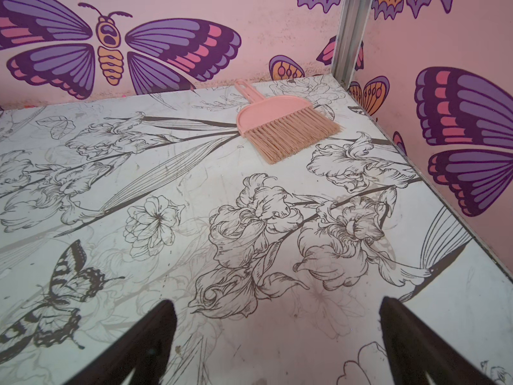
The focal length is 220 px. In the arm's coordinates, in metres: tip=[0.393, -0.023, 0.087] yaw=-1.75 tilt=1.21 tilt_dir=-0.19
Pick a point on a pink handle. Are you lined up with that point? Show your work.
Pink handle: pixel (244, 87)
Going straight down, the gripper lands at: (276, 346)
Offset right in the image ≈ -0.060 m
Offset up in the image ≈ 0.343 m
Image right, in the arm's axes = (cos(yaw), sin(yaw)) = (cos(-1.75), sin(-1.75)) = (-0.178, -0.984)
Image up, in the arm's axes = (-sin(yaw), cos(yaw)) = (0.984, -0.178)
Move = offset right × image right + offset up × image up = -0.060 × (-0.178, -0.984) + 0.343 × (0.984, -0.178) = (0.348, -0.002) m
Target = tip + move = (0.393, -0.023) + (0.348, -0.002) = (0.741, -0.025) m
Distance to move = √(0.348² + (-0.002)²) = 0.348 m
Lined up (within 0.02 m)? 0.348 ≥ 0.02, so no
